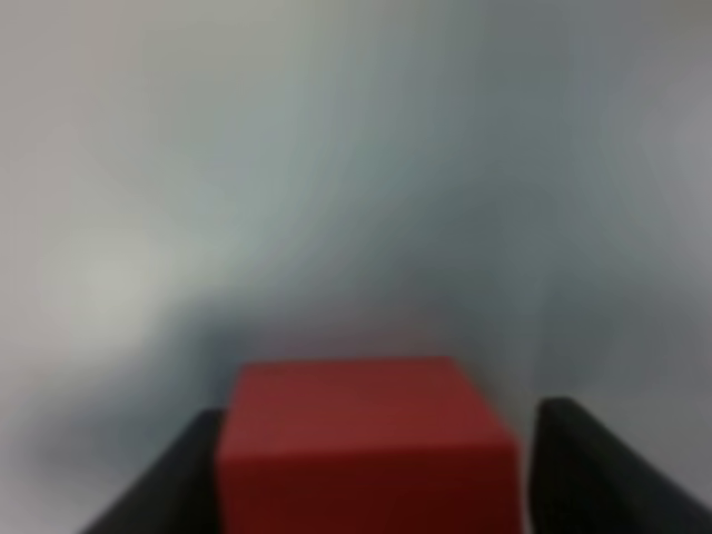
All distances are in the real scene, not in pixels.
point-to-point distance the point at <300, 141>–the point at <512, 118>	36 mm
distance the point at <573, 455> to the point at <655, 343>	26 mm
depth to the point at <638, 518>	102 mm
